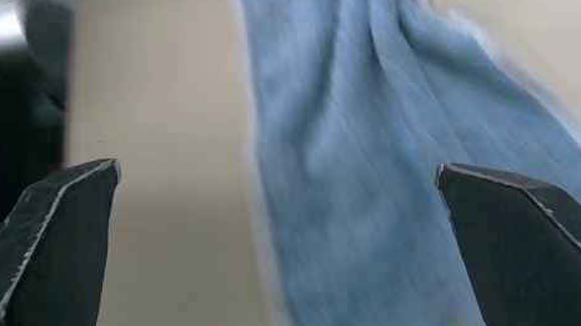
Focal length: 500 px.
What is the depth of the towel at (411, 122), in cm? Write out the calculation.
Physical size ≈ 15.5 cm
Edge pixels: (255, 139), (562, 106)
Size in pixels = √((562 − 255)² + (139 − 106)²) = 309 px
Depth = focal length × physical size / size in pixels = 500 × 15.5 / 309 = 25.1 cm
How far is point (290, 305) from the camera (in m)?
0.216
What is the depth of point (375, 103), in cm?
24.7
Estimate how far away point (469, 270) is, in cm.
9.2
